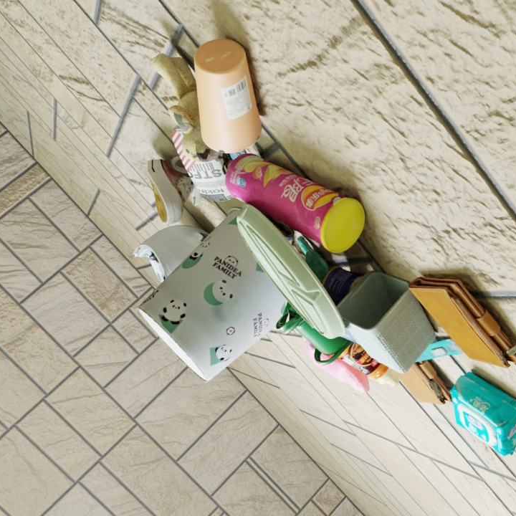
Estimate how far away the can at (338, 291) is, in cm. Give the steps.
Opposite edges: (348, 270), (344, 338)
Physical size parallel to the image plane: about 10.3 cm
Size in pixels = sqrt((348 - 344)^2 + (338 - 270)^2) = 68 px
Focal length: about 660 px
Depth = focal length * physical size / size in pixels = 660 * 10.3 / 68 = 100.0 cm
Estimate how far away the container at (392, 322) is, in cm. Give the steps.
Opposite edges: (356, 281), (435, 340)
Physical size parallel to the image plane: about 13.9 cm
Size in pixels = sqrt((435 - 356)^2 + (340 - 281)^2) = 99 px
Depth = focal length * physical size / size in pixels = 660 * 13.9 / 99 = 92.7 cm
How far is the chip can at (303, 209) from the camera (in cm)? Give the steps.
Opposite edges: (229, 161), (360, 235)
Physical size parallel to the image plane: about 20.0 cm
Size in pixels = sqrt((360 - 229)^2 + (235 - 161)^2) = 150 px
Depth = focal length * physical size / size in pixels = 660 * 20.0 / 150 = 88.0 cm
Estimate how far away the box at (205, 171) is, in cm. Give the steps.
Opposite edges: (177, 128), (218, 202)
Physical size parallel to the image plane: about 13.1 cm
Size in pixels = sqrt((218 - 177)^2 + (202 - 128)^2) = 85 px
Depth = focal length * physical size / size in pixels = 660 * 13.1 / 85 = 101.7 cm
